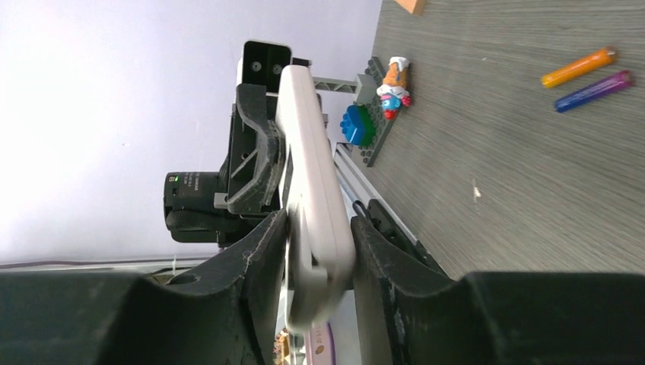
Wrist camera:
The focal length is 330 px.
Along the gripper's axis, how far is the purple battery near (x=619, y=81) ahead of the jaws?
Something like 3.6 inches.

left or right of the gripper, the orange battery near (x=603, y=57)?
right

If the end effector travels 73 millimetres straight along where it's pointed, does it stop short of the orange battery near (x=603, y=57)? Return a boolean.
True

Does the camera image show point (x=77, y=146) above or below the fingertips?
Point (x=77, y=146) appears above the fingertips in the camera image.

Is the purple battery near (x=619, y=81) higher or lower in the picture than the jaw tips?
In the picture, the purple battery near (x=619, y=81) appears higher than the jaw tips.

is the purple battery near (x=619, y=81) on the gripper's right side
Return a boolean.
True

